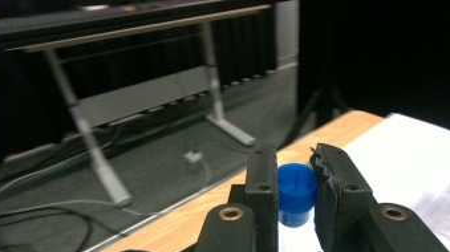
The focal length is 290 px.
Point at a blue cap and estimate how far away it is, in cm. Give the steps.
Location: (296, 175)
Endpoints: (297, 163), (297, 226)
Span in pixels = 226 - 163 = 63 px
Real span: about 2.0 cm
Depth = focal length * real span / span in pixels = 290 * 2.0 / 63 = 9.2 cm
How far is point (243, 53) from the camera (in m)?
2.324
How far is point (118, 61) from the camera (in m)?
1.642
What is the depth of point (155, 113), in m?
2.059
